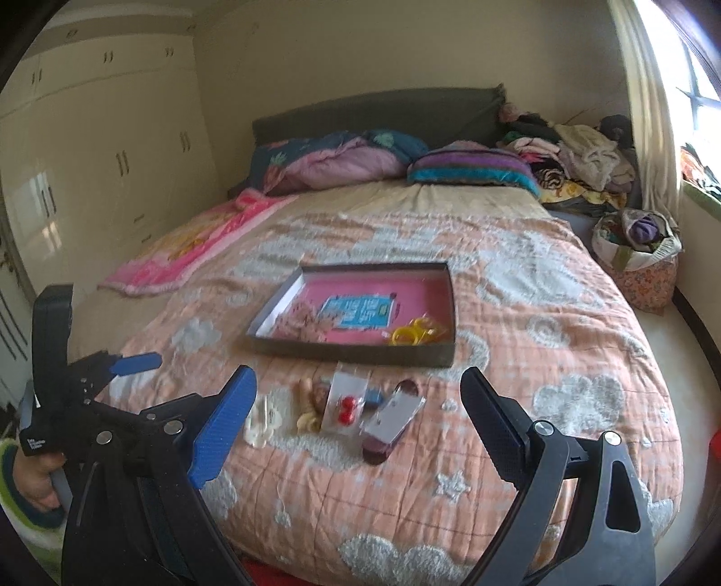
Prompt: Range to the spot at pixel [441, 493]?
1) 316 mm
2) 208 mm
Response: 2

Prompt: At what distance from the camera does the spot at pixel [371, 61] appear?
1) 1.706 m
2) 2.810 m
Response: 1

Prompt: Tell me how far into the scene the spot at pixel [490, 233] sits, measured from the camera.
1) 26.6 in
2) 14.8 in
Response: 1

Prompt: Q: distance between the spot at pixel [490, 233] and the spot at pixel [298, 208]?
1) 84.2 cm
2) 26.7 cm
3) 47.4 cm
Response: 1

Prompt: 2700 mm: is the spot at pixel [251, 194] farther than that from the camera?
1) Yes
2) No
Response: 2

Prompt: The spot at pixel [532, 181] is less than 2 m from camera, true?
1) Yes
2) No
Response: 1

